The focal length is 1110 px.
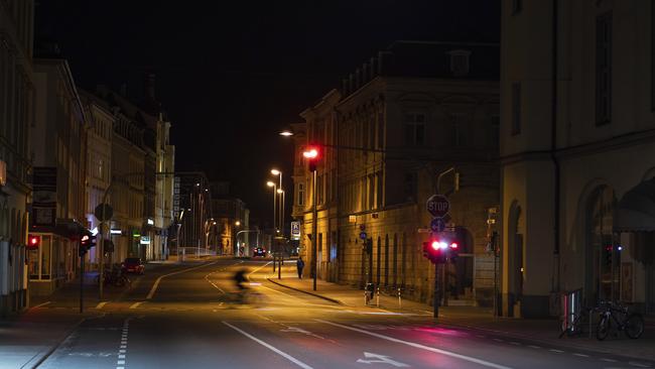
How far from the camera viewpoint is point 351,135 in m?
76.6

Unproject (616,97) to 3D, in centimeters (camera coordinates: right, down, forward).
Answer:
(920, -278, 3528)

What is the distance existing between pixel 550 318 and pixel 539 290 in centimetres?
105

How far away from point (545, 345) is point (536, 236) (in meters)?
12.4

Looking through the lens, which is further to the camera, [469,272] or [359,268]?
[359,268]

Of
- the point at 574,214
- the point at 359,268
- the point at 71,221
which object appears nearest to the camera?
the point at 574,214

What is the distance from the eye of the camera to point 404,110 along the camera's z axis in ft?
220

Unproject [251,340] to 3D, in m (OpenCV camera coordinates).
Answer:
(-1.89, 3.86, 27.44)

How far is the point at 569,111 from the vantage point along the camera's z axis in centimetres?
3922

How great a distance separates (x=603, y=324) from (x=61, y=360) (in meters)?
14.2

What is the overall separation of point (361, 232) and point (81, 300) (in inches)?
1157

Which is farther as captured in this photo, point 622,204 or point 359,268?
point 359,268

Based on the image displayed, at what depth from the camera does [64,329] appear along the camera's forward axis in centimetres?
3234

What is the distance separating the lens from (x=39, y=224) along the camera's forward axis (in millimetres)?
44375

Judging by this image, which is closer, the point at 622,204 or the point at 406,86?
the point at 622,204

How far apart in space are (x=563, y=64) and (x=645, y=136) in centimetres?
721

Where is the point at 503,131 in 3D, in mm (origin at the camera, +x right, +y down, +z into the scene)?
(6900, -2076, 43438)

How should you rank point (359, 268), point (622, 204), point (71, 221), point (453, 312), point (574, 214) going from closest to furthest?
1. point (622, 204)
2. point (574, 214)
3. point (453, 312)
4. point (71, 221)
5. point (359, 268)

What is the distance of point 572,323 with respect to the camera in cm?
3028

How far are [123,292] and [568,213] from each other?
106 feet

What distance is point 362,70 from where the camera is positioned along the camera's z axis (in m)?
75.4

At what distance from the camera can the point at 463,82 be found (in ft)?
221

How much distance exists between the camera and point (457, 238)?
5288cm
